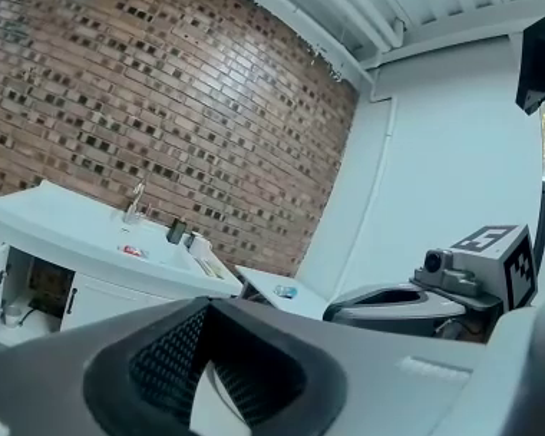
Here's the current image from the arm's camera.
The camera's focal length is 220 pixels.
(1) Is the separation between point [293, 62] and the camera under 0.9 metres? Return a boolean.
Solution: false
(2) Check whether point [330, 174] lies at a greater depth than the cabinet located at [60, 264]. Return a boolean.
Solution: true
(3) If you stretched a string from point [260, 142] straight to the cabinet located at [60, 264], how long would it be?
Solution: ~1.27 metres
